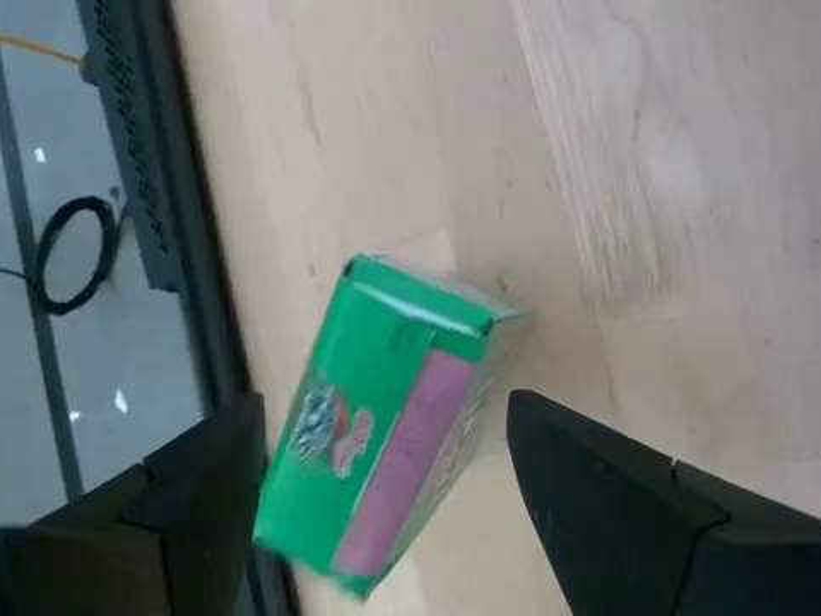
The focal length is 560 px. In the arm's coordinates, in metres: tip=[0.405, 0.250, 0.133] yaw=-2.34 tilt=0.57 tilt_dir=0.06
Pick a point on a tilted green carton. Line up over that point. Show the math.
Tilted green carton: pixel (382, 416)
Where the gripper would land: (385, 409)
Offset right in the image: about -0.001 m
Offset up in the image: about -0.002 m
Image right, in the arm's axes = (cos(yaw), sin(yaw)) = (cos(-2.34), sin(-2.34)) = (-0.696, -0.718)
Image up, in the arm's axes = (-sin(yaw), cos(yaw)) = (0.718, -0.696)
Move = offset right * image right + offset up * image up = -0.001 * (-0.696, -0.718) + (-0.002) * (0.718, -0.696) = (-0.001, 0.002) m
Target = tip + move = (0.405, 0.250) + (-0.001, 0.002) = (0.404, 0.252) m
Length of the move = sqrt((-0.001)^2 + 0.002^2) = 0.002 m
Lined up before the move (within 0.02 m)? 0.002 < 0.02, so yes
